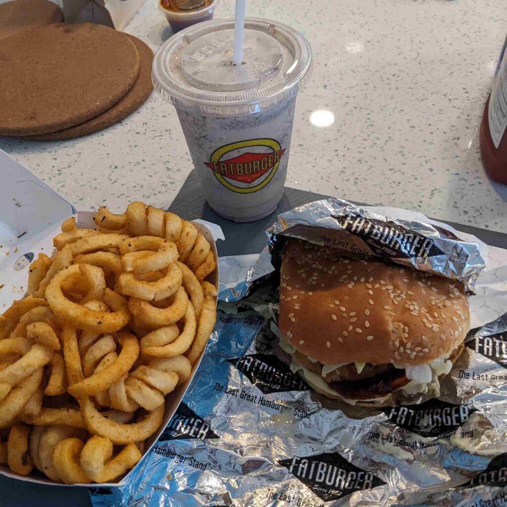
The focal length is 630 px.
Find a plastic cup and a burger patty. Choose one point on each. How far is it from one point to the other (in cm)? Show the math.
Plastic cup: at (235, 109), depth ≈ 36.8 cm
Burger patty: at (360, 381), depth ≈ 37.9 cm
Gap in the image plane ≈ 17.6 cm
Depth gap = 37.9 − 36.8 = 1.1 cm
Total distance = √(gap in the image plane² + depth gap²) = √(17.6² + 1.1²) = 17.6 cm
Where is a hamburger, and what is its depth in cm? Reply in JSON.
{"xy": [368, 325], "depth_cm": 36.0}
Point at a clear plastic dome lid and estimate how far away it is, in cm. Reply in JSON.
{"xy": [225, 81], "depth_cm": 37.2}
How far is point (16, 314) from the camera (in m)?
0.342
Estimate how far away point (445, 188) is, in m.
0.477
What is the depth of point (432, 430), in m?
0.367
